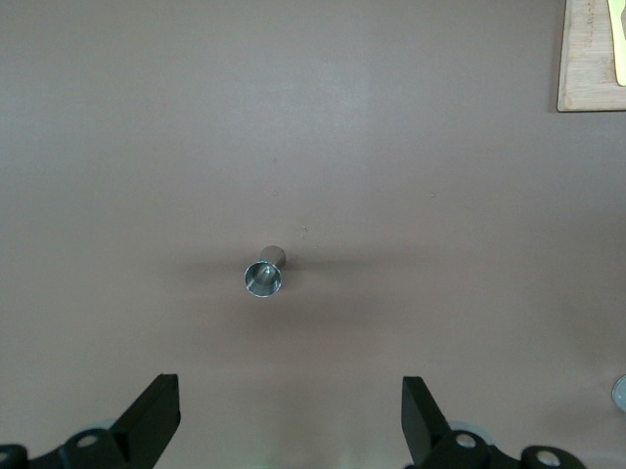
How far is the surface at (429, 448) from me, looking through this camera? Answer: 115 millimeters
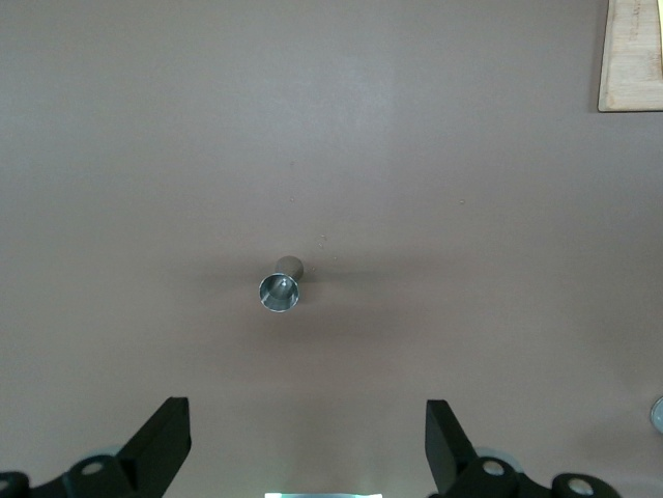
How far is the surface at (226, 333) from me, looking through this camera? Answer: 612 millimeters
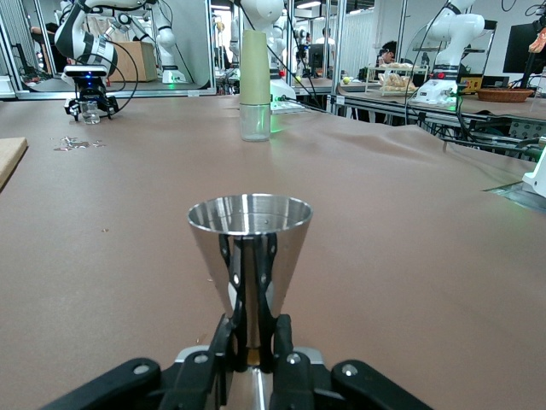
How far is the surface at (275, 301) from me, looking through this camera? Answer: 125 millimeters
